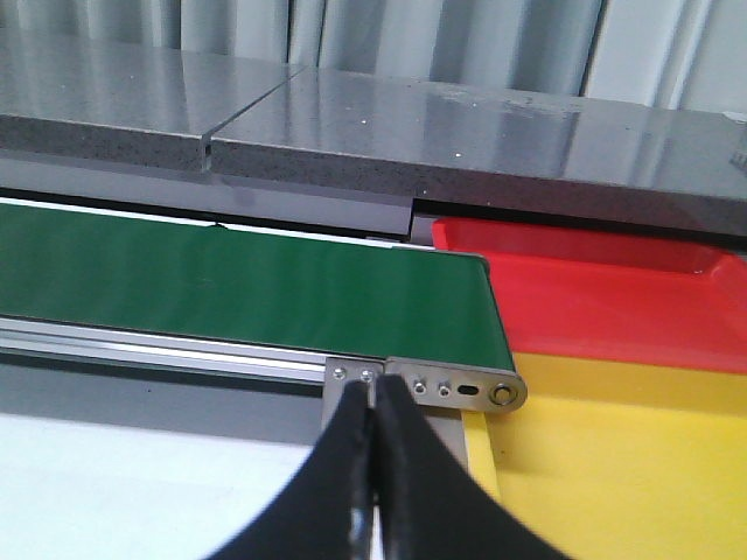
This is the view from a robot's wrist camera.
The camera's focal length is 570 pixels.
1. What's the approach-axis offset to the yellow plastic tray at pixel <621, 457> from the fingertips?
202 mm.
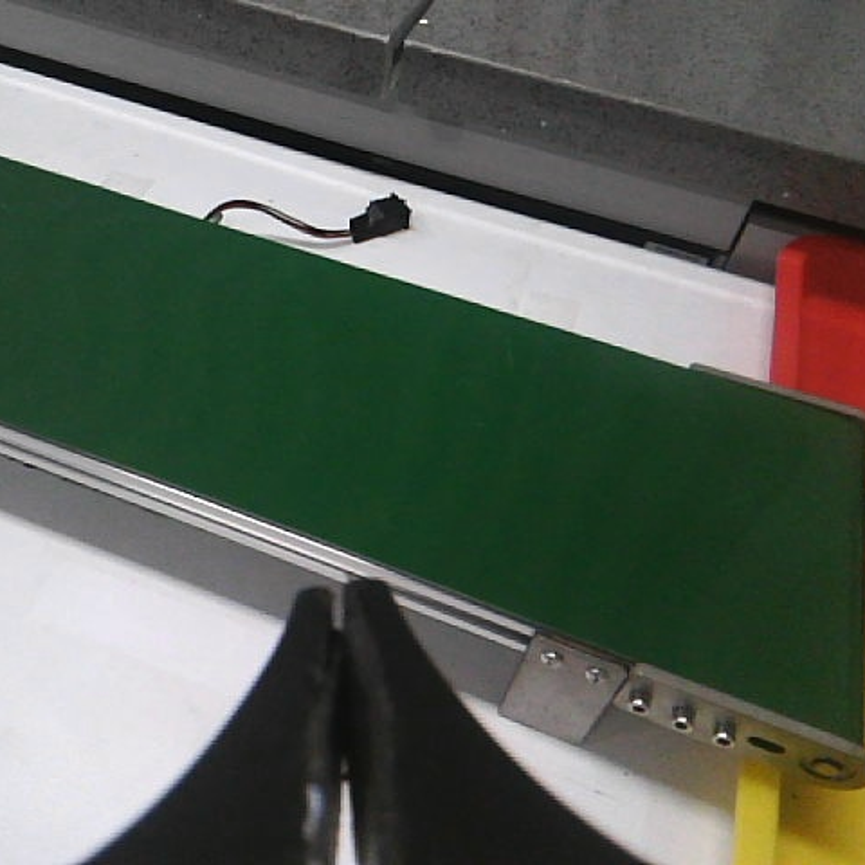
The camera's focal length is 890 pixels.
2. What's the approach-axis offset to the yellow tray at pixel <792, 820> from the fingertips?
167 mm.
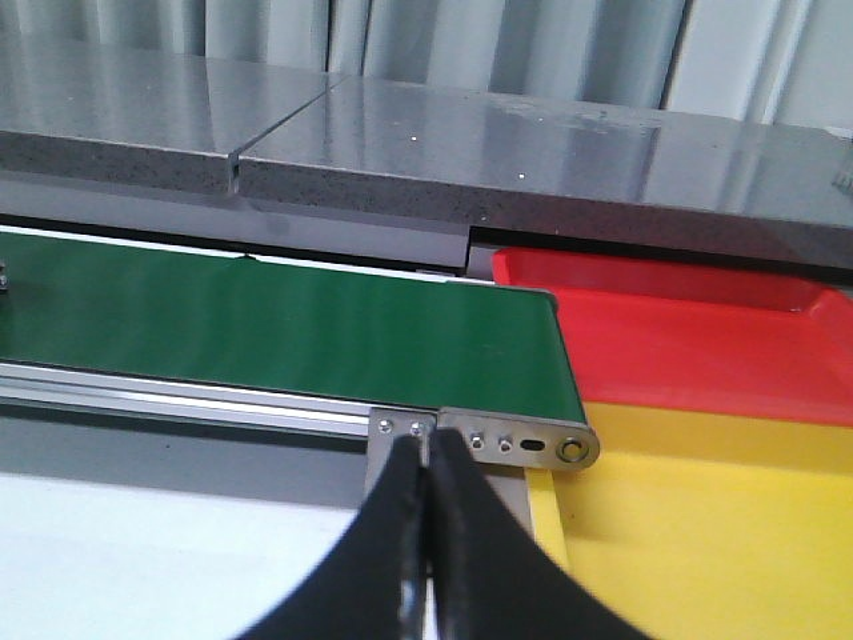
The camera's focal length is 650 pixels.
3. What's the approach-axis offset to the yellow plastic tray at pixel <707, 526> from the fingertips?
200 mm.
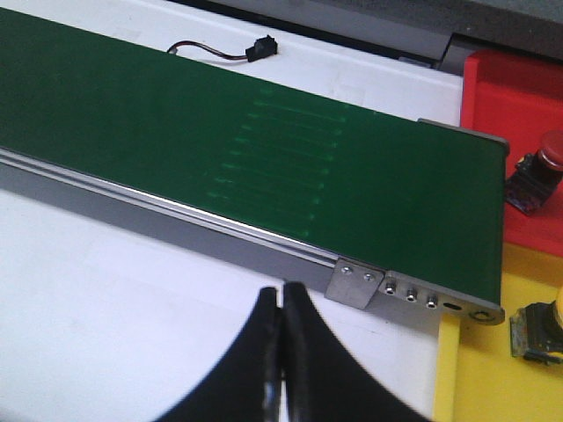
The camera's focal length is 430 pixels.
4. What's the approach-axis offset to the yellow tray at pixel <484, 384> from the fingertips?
157 mm.
